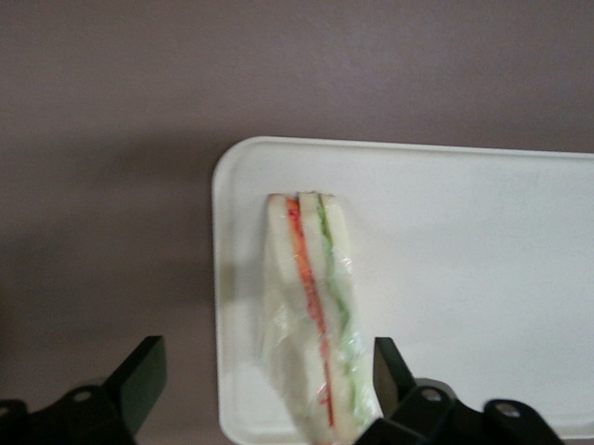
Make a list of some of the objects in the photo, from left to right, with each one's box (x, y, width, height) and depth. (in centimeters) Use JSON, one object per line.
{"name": "white tray", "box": [213, 137, 381, 307], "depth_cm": 28.0}
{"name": "wrapped sandwich", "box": [264, 193, 117, 250], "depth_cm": 22.0}

